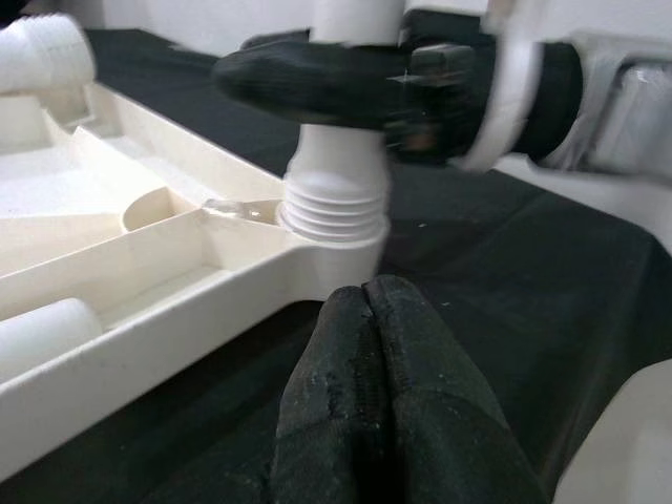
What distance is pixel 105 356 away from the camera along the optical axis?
0.142 m

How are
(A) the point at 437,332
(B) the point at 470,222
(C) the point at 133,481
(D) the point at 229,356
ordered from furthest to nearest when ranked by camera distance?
(B) the point at 470,222 → (D) the point at 229,356 → (C) the point at 133,481 → (A) the point at 437,332

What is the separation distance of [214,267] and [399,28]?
149 mm

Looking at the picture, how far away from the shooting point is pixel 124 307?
205 millimetres

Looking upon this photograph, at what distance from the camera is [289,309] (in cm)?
22.3

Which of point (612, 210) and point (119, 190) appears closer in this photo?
point (119, 190)

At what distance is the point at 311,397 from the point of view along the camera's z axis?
62 mm

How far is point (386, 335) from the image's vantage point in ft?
0.239

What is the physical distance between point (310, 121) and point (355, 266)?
7.6 cm

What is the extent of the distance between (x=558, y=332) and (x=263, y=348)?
164 mm

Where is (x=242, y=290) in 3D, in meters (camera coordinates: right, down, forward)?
(-0.042, 0.016, 0.182)

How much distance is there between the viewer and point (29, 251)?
7.79 inches

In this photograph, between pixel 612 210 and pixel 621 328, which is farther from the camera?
pixel 612 210

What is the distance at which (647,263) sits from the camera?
320 mm

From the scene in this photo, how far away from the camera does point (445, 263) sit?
284 mm

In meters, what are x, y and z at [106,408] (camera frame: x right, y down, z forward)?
(-0.085, 0.056, 0.155)

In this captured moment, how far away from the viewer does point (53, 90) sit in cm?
36.3

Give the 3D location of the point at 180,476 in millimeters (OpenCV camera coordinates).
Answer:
(-57, 78, 150)

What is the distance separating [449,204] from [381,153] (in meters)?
0.179

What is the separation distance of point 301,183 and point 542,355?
0.505 feet

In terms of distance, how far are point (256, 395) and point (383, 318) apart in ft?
0.396

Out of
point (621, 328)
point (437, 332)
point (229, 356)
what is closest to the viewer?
point (437, 332)

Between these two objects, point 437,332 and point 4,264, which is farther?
point 4,264
